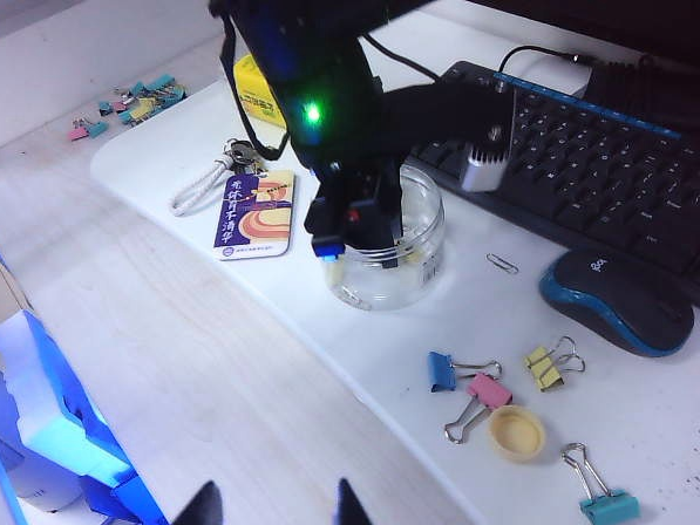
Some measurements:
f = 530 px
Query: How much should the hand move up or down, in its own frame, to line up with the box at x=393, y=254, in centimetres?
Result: down by 9.1 centimetres
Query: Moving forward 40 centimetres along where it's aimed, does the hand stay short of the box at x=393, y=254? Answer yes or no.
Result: no
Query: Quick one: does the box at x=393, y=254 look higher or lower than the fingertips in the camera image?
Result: higher
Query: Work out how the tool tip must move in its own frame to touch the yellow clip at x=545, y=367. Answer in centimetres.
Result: right by 14.5 centimetres, then down by 15.1 centimetres, then forward by 21.0 centimetres
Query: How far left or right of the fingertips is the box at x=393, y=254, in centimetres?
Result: right by 4.5 centimetres
